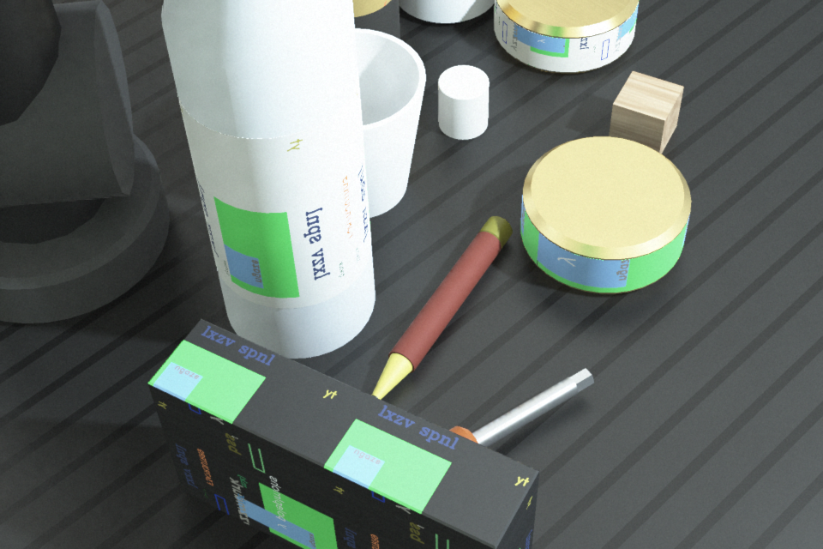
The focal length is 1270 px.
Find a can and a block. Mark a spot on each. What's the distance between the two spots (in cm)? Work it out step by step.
Can: at (604, 214), depth ≈ 63.2 cm
Block: at (646, 111), depth ≈ 68.6 cm
Difference in the image plane ≈ 6.6 cm
Depth difference = 68.6 - 63.2 = 5.4 cm
Straight-line distance = √(difference in the image plane² + depth difference²) = √(6.6² + 5.4²) = 8.5 cm
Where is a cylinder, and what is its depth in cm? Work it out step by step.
Position in the image: (463, 102)
Edges: (463, 65), (463, 139)
Span in pixels = 139 - 65 = 74 px
Actual span ≈ 4.1 cm
Depth = focal length × actual span / span in pixels = 1270 × 4.1 / 74 = 70.4 cm
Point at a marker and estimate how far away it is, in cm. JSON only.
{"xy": [443, 304], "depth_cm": 62.6}
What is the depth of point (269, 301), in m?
0.591
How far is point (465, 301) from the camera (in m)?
0.644
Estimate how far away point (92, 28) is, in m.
0.575
